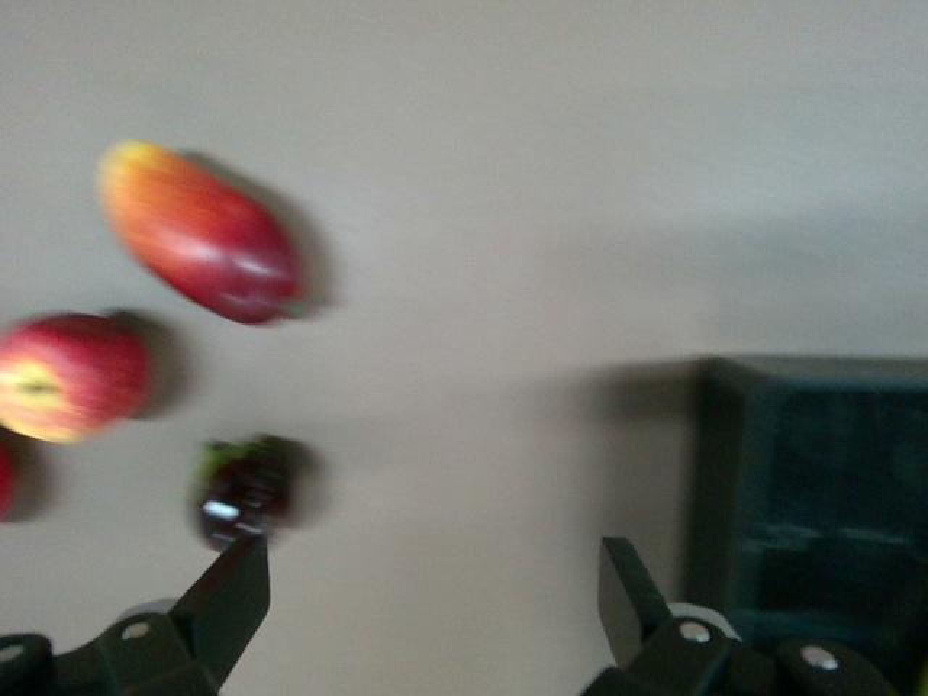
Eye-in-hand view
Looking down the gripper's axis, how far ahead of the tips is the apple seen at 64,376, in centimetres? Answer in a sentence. Projected onto the approach axis, the distance from the fingertips to the apple seen at 64,376 comes to 12.8 cm.
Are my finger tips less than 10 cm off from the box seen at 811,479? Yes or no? No
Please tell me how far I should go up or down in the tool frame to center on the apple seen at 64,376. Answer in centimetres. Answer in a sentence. The up/down move of the end effector in its own frame that lines it up with the apple seen at 64,376 is 4.0 cm up.
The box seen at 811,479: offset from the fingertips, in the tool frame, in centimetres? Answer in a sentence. In the end effector's own frame, reaching the box seen at 811,479 takes a move of 21.6 cm right, 2.8 cm down and 16.9 cm forward.
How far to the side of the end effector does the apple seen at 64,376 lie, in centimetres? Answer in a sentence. To be in line with the apple seen at 64,376, the fingertips should slide 19.9 cm left.
